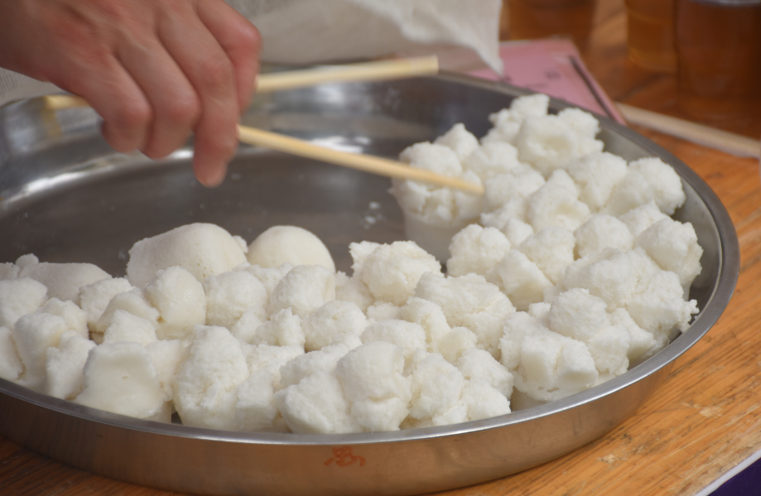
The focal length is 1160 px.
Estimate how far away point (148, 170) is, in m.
0.61
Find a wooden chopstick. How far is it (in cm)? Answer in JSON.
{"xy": [326, 152], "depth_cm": 50.6}
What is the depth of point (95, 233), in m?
0.56
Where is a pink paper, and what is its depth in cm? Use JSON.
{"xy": [552, 74], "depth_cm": 68.5}
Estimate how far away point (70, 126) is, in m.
0.60
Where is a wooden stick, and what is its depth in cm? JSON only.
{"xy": [309, 76], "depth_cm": 53.3}
